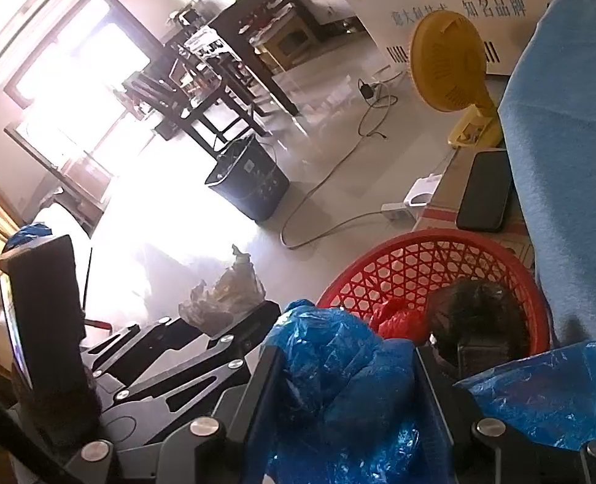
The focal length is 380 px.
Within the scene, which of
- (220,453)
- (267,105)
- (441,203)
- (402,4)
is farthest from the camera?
(267,105)

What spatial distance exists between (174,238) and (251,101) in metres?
1.142

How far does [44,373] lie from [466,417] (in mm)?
167

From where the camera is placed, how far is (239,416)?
3.14 inches

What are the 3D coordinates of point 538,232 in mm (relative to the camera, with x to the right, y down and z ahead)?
(152, -7, 205)

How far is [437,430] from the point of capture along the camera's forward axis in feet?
0.242

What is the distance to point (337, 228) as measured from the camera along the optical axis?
1.345 meters

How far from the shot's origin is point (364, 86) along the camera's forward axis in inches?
67.20

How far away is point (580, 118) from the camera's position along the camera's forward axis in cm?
22.1

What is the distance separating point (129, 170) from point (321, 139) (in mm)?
3538

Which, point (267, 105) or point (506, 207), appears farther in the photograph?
point (267, 105)

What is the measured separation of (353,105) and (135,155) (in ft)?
11.878

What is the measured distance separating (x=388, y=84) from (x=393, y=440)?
188.2 cm

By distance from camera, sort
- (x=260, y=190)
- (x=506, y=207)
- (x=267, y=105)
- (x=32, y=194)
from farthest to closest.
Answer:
(x=32, y=194) → (x=267, y=105) → (x=260, y=190) → (x=506, y=207)

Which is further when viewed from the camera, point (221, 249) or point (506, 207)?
point (221, 249)

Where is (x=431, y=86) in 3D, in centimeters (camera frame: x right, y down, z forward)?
(36.7, -44.7, 96.0)

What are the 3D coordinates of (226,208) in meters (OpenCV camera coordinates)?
(-0.403, -0.188, 2.089)

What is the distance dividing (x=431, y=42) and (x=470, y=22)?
203 mm

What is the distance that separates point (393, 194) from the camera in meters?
1.249

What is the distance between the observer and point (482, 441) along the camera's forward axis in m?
0.063

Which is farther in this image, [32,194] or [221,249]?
[32,194]

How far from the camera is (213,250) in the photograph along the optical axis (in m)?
1.903

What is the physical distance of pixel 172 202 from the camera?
109.97 inches
